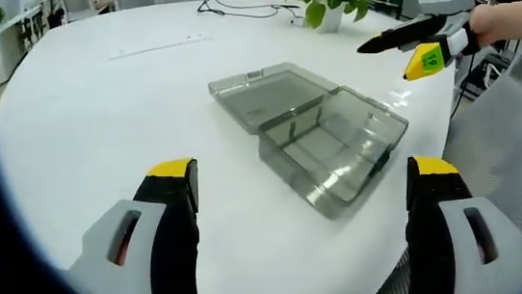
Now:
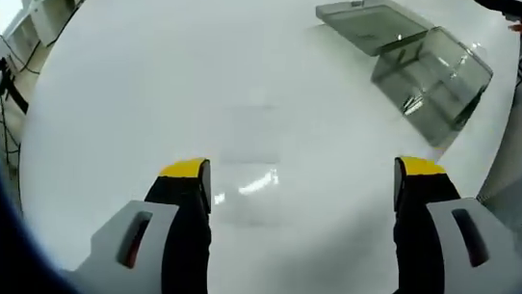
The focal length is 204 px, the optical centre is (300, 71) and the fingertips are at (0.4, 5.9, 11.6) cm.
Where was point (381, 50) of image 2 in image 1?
[262, 128]
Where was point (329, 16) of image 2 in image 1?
[222, 93]
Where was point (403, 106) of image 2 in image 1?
[294, 182]
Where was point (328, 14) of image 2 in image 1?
[221, 91]
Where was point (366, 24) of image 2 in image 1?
[261, 96]
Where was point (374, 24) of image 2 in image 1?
[270, 95]
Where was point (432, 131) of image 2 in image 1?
[332, 203]
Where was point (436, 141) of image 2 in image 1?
[336, 213]
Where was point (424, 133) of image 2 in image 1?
[320, 207]
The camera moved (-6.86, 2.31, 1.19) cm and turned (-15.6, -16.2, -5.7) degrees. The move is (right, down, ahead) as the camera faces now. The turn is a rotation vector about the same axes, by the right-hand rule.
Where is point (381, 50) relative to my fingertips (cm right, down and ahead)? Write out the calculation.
In image 1: (262, 128)
Lens distortion: too large to triangulate
Estimated depth ~ 20.6 cm
Right of the camera ~ 8.7 cm
Down from the camera ~ -2.2 cm
From the fingertips = (right, down, depth) - fingertips = (8.7, -2.2, 20.6) - (0.4, 5.9, 11.6) = (8.3, -8.1, 9.0) cm
Would the fingertips close on that exact spot? no
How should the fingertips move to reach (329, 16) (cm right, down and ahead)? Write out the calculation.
In image 1: (222, 93)
Lens distortion: too large to triangulate
Estimated depth ~ 26.5 cm
Right of the camera ~ 3.9 cm
Down from the camera ~ -7.3 cm
From the fingertips = (right, down, depth) - fingertips = (3.9, -7.3, 26.5) - (0.4, 5.9, 11.6) = (3.5, -13.2, 14.9) cm
Would the fingertips close on that exact spot? no
